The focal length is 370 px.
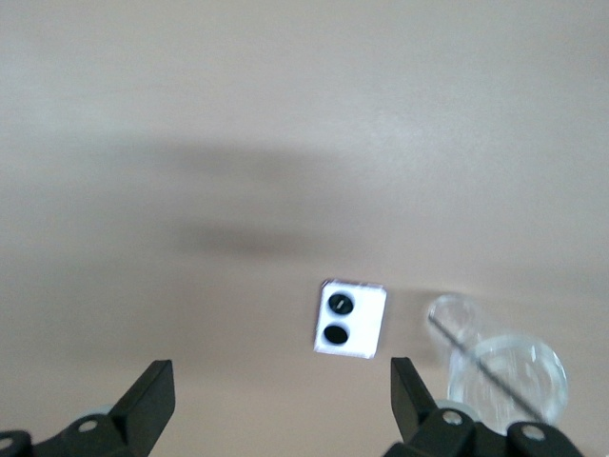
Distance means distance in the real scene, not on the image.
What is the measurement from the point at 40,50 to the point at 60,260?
232 mm

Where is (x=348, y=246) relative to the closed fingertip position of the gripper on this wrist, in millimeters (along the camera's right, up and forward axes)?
(59, 41, 257)

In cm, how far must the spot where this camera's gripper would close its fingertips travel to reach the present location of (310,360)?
30.9

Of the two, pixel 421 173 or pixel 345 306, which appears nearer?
pixel 421 173

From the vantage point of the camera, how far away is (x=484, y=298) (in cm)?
42.8

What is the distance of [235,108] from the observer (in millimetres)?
391

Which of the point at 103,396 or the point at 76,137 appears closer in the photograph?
the point at 76,137

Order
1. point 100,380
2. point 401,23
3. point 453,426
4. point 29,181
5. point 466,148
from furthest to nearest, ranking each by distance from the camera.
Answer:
point 100,380 → point 29,181 → point 466,148 → point 401,23 → point 453,426

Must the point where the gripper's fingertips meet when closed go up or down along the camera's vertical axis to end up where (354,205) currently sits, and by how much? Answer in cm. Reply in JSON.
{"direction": "up", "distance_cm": 8.7}

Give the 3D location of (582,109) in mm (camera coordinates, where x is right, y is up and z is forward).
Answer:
(285, 125, 377)

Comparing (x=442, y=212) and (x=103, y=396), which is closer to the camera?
(x=442, y=212)

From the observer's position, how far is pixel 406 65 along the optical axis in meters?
0.375

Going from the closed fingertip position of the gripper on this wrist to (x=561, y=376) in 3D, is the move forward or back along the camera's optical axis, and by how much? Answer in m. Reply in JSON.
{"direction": "forward", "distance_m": 0.138}

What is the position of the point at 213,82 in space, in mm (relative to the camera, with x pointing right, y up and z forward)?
(-98, 155, 386)

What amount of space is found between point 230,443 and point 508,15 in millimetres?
594

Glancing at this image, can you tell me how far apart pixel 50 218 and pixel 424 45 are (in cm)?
45.7

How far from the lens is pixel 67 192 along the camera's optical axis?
0.419 m

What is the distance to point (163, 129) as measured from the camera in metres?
0.399

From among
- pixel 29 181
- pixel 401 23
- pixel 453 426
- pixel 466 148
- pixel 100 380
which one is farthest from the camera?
pixel 100 380

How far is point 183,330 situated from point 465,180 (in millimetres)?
374

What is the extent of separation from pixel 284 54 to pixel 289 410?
0.424 metres

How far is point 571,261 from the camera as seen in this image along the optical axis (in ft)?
1.359

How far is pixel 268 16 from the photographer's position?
371mm

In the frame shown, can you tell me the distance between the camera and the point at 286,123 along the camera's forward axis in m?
0.393

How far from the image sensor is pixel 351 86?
15.04 inches

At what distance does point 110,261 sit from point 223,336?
0.529 ft

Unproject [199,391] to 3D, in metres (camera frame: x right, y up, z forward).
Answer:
(-0.138, -0.208, 0.471)
